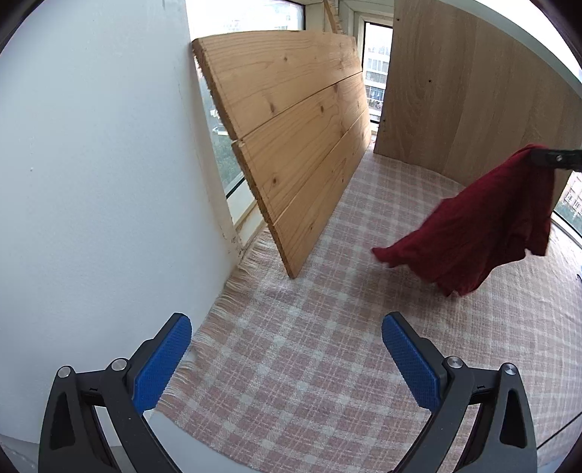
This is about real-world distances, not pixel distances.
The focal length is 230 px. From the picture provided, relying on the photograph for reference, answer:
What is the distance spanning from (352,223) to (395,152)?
239 mm

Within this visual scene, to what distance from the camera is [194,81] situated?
0.127 m

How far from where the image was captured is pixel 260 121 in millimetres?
172

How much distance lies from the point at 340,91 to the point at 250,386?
1.352ft

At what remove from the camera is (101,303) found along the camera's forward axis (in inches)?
4.22

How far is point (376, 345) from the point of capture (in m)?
0.222

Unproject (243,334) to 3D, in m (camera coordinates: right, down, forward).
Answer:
(-0.052, 0.107, 0.233)

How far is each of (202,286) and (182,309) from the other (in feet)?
0.116

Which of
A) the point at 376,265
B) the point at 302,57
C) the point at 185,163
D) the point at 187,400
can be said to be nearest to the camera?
the point at 185,163

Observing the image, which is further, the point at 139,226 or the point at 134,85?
the point at 139,226

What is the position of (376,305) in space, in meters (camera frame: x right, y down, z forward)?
(0.101, 0.081, 0.252)

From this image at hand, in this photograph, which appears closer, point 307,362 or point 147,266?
point 147,266

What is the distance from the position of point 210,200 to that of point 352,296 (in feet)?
0.620

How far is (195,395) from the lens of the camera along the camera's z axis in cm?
18.5

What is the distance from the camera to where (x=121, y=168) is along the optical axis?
10.3cm

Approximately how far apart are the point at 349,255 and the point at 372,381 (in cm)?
16.1

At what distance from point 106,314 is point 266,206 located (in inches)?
6.18

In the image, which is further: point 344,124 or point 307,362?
point 344,124

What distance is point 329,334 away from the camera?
0.232 m

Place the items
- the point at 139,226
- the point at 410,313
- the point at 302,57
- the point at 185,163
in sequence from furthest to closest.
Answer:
the point at 410,313, the point at 302,57, the point at 185,163, the point at 139,226

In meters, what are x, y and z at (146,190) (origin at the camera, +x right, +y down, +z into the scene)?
(-0.094, -0.031, 0.128)

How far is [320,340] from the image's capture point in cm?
22.9

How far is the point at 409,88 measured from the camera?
33.7 centimetres
